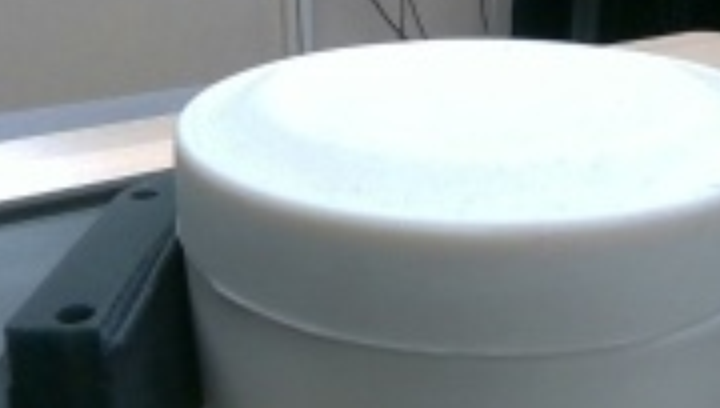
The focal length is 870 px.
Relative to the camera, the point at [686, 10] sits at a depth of 1.40 m.
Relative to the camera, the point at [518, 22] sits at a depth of 1.66 m.
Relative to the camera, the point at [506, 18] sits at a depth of 1.80 m.
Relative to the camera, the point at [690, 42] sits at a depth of 0.62 m.
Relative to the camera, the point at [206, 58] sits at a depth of 1.58 m.
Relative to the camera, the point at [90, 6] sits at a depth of 1.46 m.
